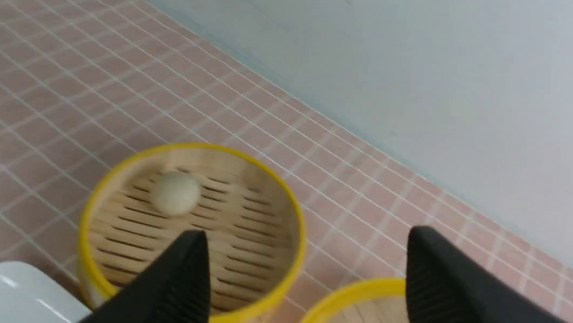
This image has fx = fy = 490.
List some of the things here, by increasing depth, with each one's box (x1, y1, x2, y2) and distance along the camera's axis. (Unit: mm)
white ball: [150, 171, 201, 216]; 523 mm
yellow-rimmed basket: [78, 143, 306, 323]; 563 mm

